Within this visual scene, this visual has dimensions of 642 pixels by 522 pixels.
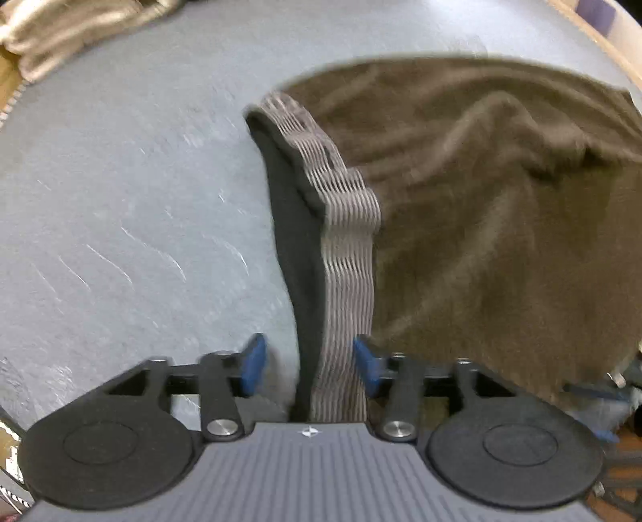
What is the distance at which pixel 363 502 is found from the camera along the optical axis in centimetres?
4.1

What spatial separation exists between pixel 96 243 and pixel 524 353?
1.365ft

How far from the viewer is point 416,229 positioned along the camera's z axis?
0.226 meters

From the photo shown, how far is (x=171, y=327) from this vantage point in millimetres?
225

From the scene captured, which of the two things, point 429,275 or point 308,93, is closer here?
point 429,275

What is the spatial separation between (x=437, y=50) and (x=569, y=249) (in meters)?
0.355

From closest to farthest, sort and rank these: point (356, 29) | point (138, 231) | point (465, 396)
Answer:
point (465, 396), point (138, 231), point (356, 29)

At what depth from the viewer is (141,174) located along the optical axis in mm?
285

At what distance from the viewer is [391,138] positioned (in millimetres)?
261

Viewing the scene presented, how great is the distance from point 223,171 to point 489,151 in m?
0.269

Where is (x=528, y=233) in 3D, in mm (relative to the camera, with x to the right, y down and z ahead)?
(201, -34, 226)

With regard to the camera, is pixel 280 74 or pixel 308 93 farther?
pixel 280 74

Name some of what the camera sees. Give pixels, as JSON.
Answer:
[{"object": "ribbed elastic waistband", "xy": [344, 249]}, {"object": "beige garment", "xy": [59, 32]}]

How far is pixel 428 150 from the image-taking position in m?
0.249

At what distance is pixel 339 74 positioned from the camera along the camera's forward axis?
0.957ft

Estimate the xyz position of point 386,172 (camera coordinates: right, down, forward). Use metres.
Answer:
(0.063, -0.084, 0.242)

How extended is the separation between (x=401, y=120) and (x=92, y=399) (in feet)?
1.058

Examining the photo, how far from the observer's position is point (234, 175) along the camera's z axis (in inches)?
10.80
